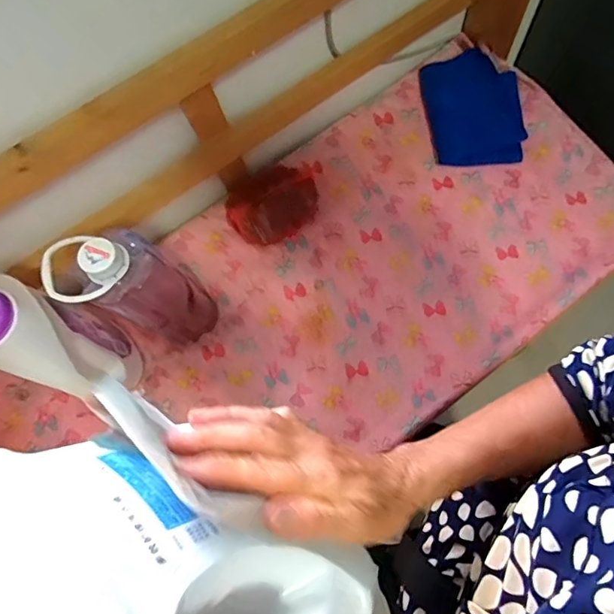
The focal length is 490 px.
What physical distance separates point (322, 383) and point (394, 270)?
21.1 cm

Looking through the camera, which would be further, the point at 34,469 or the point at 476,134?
the point at 476,134

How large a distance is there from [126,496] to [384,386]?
1.723 ft

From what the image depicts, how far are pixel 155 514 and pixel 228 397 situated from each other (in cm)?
48.5

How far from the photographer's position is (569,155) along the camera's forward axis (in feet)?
2.555

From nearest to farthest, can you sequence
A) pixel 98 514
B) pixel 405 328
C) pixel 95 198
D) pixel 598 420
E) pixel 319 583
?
pixel 98 514
pixel 319 583
pixel 598 420
pixel 405 328
pixel 95 198

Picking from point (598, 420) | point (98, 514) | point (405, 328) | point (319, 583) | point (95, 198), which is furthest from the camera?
point (95, 198)

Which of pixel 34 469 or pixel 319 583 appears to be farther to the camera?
pixel 319 583

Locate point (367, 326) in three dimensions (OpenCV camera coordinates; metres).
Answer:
(0.096, 0.030, 0.759)

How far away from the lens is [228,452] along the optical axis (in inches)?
11.44

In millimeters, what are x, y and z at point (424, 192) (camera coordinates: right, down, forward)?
(199, -192, 805)

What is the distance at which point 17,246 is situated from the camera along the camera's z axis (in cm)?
83.8

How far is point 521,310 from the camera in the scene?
2.398 feet

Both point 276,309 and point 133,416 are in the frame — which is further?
point 276,309

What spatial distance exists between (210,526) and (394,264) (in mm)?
582

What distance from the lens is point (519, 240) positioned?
30.45 inches

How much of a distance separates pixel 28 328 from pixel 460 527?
481mm

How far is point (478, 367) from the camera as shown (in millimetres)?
715

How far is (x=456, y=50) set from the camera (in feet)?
2.722

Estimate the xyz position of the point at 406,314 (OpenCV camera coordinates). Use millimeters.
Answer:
(158, 11, 755)

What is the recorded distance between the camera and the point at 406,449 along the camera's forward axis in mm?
350

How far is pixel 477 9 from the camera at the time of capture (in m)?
0.783

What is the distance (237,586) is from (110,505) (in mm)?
82
